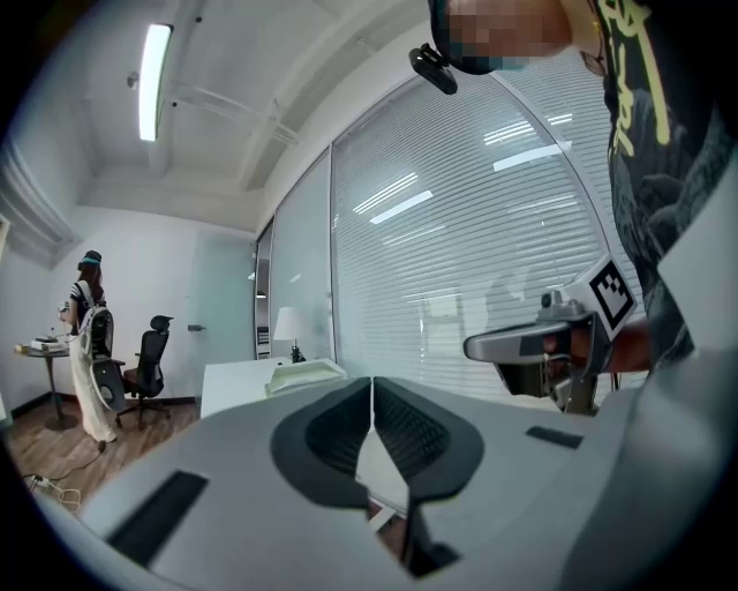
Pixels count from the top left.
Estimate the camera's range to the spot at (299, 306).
1.222 metres
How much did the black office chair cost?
I can't tell the chair's price from a photo.
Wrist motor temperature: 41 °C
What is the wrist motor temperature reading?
The wrist motor temperature reads 41 °C.
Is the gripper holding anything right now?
No, nothing can be seen held between the gripper's black fingers.
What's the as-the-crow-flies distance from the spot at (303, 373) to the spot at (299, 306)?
0.559 metres
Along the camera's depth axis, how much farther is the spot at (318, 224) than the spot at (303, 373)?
0.350 metres
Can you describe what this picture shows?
It is a wide fisheye view of a white office-like room with window blinds, a white table with a lamp, a black office chair, one person standing in the background and another close by on the right next to a device with a black-and-white square marker.
